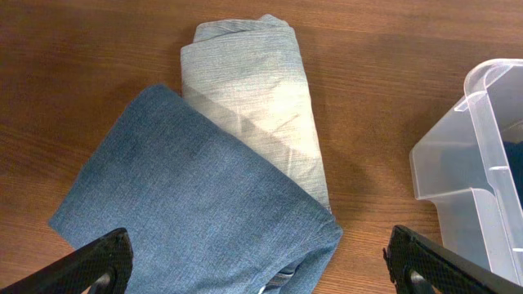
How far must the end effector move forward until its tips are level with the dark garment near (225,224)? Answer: 100 mm
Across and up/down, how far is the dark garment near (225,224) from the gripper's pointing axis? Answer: left: 30 mm, down: 83 mm
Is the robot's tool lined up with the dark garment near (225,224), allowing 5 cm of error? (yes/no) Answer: no
